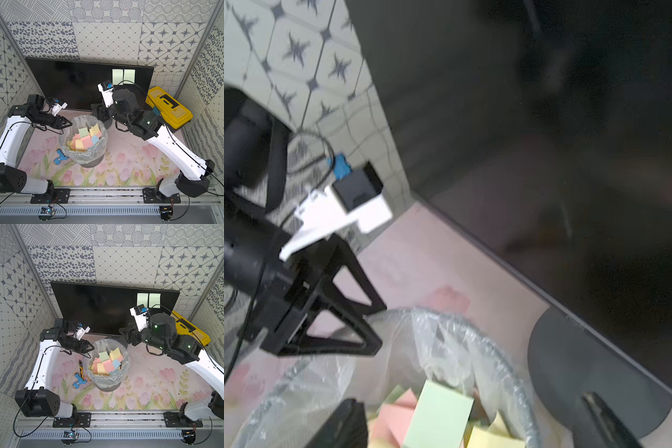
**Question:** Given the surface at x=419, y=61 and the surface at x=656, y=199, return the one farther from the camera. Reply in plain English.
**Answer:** Between the surface at x=419, y=61 and the surface at x=656, y=199, the one lying at greater depth is the surface at x=419, y=61.

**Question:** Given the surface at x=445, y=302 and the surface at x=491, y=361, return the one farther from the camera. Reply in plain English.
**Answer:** Between the surface at x=445, y=302 and the surface at x=491, y=361, the one lying at greater depth is the surface at x=445, y=302.

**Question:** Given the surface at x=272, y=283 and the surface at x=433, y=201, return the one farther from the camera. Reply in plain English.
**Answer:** Between the surface at x=272, y=283 and the surface at x=433, y=201, the one lying at greater depth is the surface at x=433, y=201.

